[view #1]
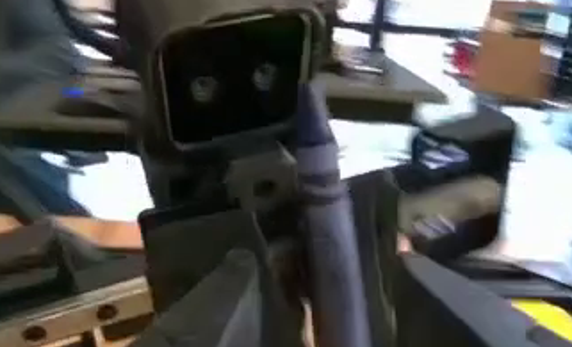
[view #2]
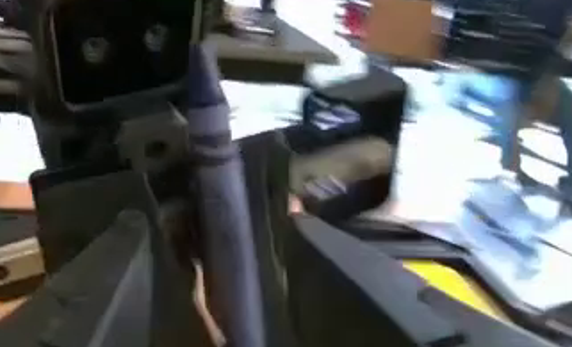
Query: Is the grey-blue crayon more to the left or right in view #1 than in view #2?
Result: right
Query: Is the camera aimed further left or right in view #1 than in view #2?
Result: left
